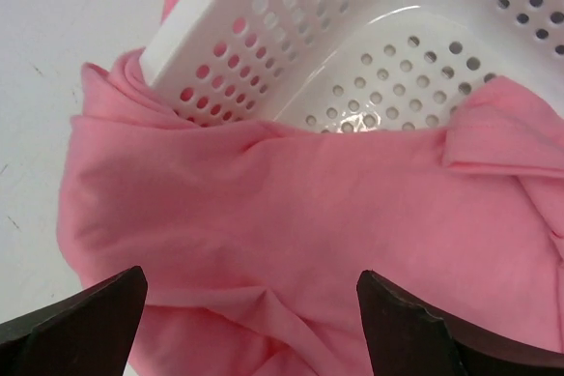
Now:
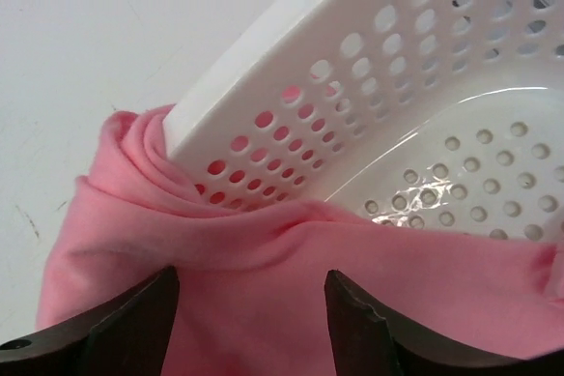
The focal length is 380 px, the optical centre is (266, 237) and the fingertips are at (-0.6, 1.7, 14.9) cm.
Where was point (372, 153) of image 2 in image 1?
[305, 75]
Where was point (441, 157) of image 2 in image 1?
[359, 71]
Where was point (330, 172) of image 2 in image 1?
[274, 95]
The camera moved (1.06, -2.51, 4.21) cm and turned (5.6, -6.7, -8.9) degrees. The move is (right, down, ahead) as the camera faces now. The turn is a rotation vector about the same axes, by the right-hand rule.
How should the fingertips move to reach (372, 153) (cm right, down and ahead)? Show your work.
Match in image 1: (305, 75)
Lens distortion: small
With the camera's turn undone = (305, 75) rotated by (-5.6, 6.7, 8.9) degrees = (370, 125)
Shift in y = 125 - 153 = -28 px
Pixels from centre = 125 - 237 = -112 px
Depth = (focal length × move down - pixels from centre × move ahead) / shift = (380 × (-2.51) - (-112) × 4.21) / (-28) = (-953.8 - (-471.52)) / (-28) = -482.28 / (-28) = 17.2 cm
Right of the camera = (x - centre x) × depth / focal length = (372 - 266) × 17.2 / 380 = 4.8 cm
Down from the camera = (y - centre y) × depth / focal length = (153 - 237) × 17.2 / 380 = -3.8 cm
Offset = (right, down, depth) - fingertips = (4.8, -3.8, 17.2) - (-0.6, 1.7, 14.9) = (5.4, -5.5, 2.3) cm
Between the fingers? no
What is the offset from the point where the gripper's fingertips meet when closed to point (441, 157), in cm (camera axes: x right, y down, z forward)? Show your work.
Match in image 1: (359, 71)
Lens distortion: small
With the camera's turn undone = (359, 71) rotated by (-5.6, 6.7, 8.9) degrees = (426, 128)
Shift in y = 128 - 157 = -29 px
Pixels from centre = 128 - 237 = -109 px
Depth = (focal length × move down - pixels from centre × move ahead) / shift = (380 × (-2.51) - (-109) × 4.21) / (-29) = (-953.8 - (-458.89)) / (-29) = -494.91 / (-29) = 17.1 cm
Right of the camera ≈ 8.0 cm
Down from the camera ≈ -3.7 cm
Offset = (right, down, depth) - fingertips = (8.0, -3.7, 17.1) - (-0.6, 1.7, 14.9) = (8.6, -5.4, 2.2) cm
Between the fingers? no
